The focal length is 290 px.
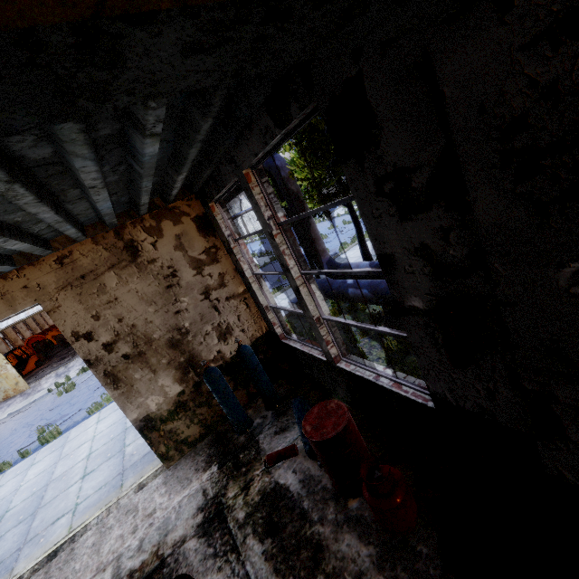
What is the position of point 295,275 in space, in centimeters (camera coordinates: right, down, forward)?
(9, -20, 419)

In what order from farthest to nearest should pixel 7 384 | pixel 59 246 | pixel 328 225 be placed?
pixel 328 225
pixel 7 384
pixel 59 246

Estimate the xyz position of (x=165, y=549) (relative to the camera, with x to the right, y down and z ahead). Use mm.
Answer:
(-1796, 3755, 4180)

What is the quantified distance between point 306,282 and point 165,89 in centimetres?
363

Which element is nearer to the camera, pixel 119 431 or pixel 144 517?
pixel 144 517

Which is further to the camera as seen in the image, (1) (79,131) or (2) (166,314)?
(2) (166,314)

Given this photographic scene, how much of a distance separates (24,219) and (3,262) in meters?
1.40

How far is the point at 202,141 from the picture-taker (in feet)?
9.84

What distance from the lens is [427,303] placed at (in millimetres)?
2402

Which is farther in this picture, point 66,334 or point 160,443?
point 160,443

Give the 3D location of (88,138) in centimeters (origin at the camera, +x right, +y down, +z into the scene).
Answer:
(-132, -99, 190)

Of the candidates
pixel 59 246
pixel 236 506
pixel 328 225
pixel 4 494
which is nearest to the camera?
pixel 236 506

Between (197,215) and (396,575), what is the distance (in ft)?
19.6

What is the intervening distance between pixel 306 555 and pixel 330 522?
424 mm

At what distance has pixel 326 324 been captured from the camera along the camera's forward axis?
444cm

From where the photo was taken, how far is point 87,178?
2512mm

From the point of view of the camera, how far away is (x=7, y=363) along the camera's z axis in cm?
1770

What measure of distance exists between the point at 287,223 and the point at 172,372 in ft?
12.5

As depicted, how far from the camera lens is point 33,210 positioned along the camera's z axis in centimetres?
262

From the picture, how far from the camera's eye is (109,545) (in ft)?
15.4

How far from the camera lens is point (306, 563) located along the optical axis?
10.6ft

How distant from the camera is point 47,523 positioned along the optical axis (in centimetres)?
607

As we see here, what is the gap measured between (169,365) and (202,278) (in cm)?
183
